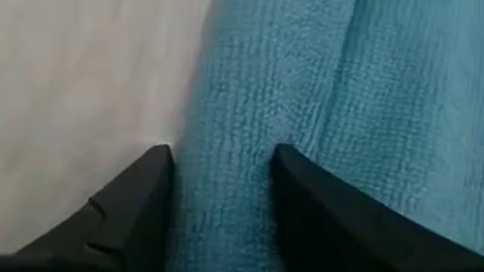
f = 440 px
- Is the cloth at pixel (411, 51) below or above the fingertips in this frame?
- above
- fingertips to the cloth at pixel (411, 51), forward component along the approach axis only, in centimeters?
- 2.3 cm
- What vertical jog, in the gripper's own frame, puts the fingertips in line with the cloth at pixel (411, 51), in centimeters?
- up 2.2 cm
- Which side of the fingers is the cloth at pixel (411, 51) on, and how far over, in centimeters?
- right 5.4 cm
